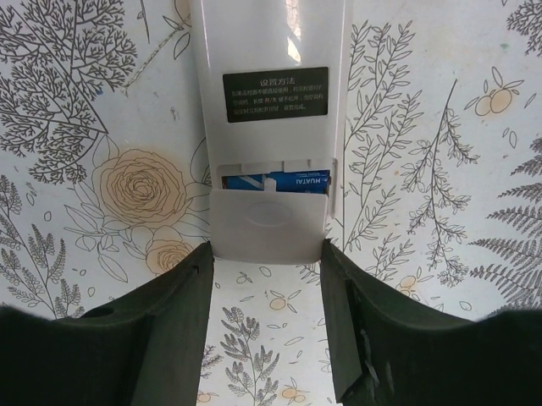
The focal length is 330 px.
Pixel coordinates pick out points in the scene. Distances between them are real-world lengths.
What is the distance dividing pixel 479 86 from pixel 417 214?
0.212 ft

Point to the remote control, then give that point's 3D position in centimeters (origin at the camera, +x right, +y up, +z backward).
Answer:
(268,85), at (-0.1, 4.2, -11.5)

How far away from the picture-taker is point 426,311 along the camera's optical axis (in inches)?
2.92

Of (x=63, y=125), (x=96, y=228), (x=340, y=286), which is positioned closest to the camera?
(x=340, y=286)

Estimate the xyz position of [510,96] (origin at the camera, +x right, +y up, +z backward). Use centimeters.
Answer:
(10.5, 4.9, -14.5)

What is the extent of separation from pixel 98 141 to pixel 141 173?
0.069 feet

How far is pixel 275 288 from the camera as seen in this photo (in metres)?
0.186

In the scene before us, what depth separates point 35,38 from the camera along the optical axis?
0.118 meters

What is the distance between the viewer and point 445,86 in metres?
0.140

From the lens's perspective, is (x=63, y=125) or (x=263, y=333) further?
(x=263, y=333)

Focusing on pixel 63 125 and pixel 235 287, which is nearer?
pixel 63 125

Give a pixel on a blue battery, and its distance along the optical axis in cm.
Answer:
(296, 183), 13.7 cm

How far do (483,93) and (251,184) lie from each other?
108mm

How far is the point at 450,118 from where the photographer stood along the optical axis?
0.148 metres

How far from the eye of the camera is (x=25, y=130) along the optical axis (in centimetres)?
13.3

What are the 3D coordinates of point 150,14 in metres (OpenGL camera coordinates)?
(-0.043, 0.069, -0.118)

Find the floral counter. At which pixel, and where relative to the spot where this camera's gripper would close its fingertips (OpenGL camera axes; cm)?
[439,128], offset (7.8, 5.5, 0.0)

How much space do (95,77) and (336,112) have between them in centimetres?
9.3

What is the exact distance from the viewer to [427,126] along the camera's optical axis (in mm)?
148

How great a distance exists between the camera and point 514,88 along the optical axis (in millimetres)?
143
